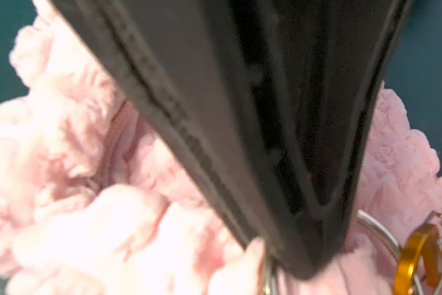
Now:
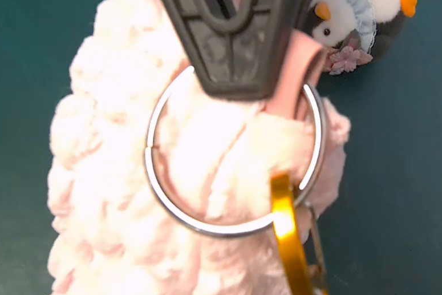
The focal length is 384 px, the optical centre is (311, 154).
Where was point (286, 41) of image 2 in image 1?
moved
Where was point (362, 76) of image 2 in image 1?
[427, 2]
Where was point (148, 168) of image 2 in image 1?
moved
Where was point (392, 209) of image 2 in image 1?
out of view
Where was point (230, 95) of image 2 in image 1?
moved
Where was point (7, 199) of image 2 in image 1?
out of view
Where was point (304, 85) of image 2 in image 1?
moved
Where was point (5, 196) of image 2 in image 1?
out of view
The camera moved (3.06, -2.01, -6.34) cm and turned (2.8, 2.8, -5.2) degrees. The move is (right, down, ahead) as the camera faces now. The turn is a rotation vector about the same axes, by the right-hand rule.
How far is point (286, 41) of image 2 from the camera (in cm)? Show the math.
Match in image 1: it moved, so can't triangulate
Depth: about 9.7 cm
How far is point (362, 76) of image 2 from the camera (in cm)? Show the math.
Match in image 1: (427, 2)
Lens distortion: small, but non-square pixels can throw off triangulation
Depth: about 37.9 cm
